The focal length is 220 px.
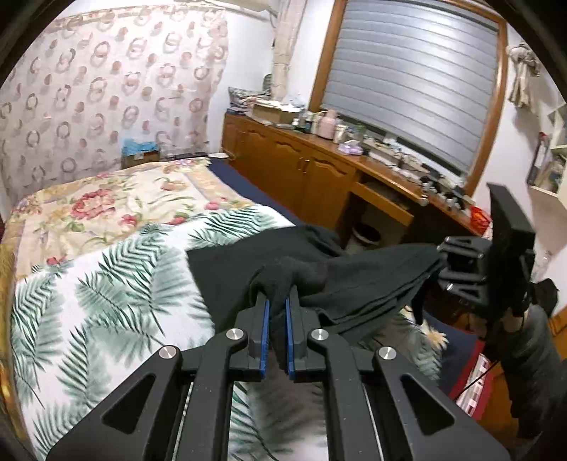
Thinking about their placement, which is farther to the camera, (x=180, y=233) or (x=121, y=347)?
(x=180, y=233)

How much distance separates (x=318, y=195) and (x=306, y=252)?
1149 mm

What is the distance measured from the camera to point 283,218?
1.429 feet

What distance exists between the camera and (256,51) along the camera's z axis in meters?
1.557

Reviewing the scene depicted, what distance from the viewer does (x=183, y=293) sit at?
10.22 inches

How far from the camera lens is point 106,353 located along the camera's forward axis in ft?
0.528

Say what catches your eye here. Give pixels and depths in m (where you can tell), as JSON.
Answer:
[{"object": "soft black garment", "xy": [354, 277]}, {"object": "wooden cabinet", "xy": [298, 170], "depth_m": 1.463}, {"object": "bed", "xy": [106, 283], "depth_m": 0.228}]

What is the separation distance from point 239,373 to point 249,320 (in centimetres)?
2.9

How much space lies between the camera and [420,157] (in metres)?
1.219

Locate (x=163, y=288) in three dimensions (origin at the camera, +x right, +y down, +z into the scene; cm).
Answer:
(-15.1, 6.6, 25.6)

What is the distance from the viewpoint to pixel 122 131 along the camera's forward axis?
127.4 centimetres

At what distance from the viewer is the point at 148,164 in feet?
3.602

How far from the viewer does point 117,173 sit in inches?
37.42

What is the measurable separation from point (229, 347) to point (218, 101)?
7.126ft

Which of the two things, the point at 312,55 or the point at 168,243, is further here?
the point at 312,55

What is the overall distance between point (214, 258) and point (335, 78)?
1850mm

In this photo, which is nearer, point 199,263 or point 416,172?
point 199,263

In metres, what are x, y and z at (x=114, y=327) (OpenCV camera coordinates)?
(-0.194, 0.105, 0.189)
